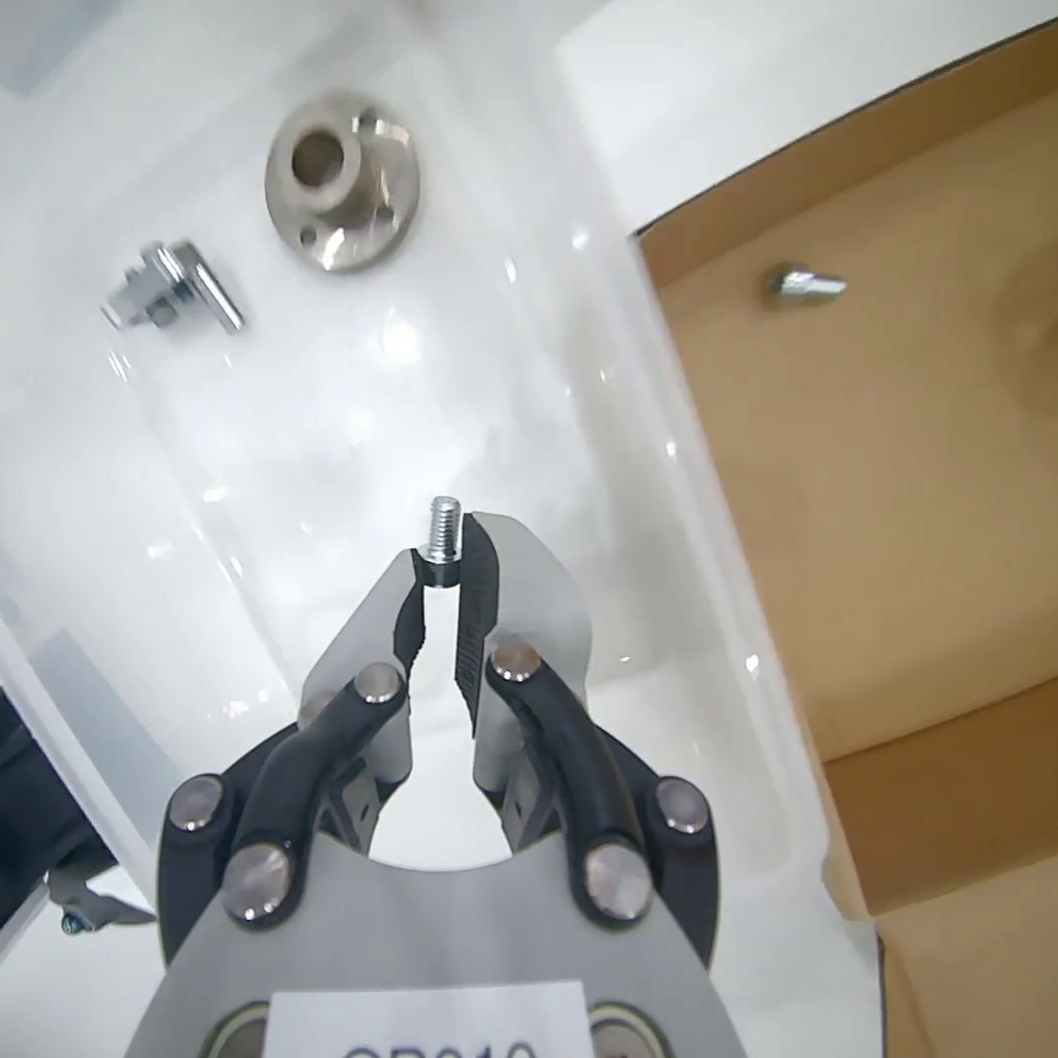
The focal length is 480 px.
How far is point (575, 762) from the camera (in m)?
0.07
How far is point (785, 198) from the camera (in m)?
0.13
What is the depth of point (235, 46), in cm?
16.9
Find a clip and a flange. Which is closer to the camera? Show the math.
Clip: at (169, 294), depth ≈ 18.5 cm
Flange: at (345, 192), depth ≈ 16.0 cm
Depths: 16.0 < 18.5
Closer: flange
